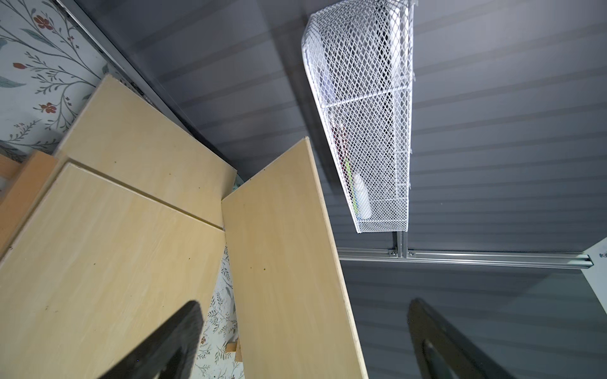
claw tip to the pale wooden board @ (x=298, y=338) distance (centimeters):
28.1
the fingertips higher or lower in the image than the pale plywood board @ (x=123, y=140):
lower
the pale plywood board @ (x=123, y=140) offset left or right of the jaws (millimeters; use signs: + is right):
-282
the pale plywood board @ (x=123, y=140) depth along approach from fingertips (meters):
0.269
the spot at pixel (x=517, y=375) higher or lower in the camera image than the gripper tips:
lower
